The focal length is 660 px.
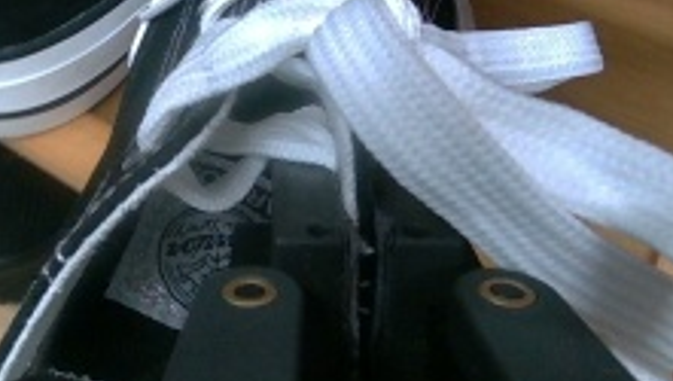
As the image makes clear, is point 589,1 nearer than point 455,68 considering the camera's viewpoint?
No

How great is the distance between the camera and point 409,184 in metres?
0.089

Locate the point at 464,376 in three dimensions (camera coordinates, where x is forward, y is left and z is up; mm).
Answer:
(70, -13, -19)

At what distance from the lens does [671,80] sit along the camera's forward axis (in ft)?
0.781

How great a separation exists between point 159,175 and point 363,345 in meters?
0.040

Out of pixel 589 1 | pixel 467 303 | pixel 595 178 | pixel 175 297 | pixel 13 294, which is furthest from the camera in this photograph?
pixel 13 294

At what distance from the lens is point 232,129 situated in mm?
114

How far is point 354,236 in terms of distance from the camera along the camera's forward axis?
8.8 cm

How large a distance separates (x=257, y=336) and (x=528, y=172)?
49mm

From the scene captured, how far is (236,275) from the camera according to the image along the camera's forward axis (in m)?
0.076

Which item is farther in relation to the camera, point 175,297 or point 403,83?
point 175,297

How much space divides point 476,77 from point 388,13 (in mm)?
18

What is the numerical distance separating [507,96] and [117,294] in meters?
0.073

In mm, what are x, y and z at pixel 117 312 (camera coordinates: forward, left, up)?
(114, 39, -21)

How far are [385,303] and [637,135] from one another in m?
0.169

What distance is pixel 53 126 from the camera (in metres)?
0.191

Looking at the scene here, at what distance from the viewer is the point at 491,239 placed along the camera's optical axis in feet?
0.297

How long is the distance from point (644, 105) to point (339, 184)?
169 millimetres

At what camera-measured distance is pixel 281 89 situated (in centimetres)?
11.5

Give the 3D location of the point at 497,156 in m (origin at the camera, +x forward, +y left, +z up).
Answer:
(0.089, -0.021, 0.004)

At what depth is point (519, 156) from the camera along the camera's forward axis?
97mm

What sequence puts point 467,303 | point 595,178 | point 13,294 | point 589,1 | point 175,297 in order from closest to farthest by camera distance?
point 467,303 < point 595,178 < point 175,297 < point 589,1 < point 13,294

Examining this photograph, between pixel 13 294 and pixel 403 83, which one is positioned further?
pixel 13 294
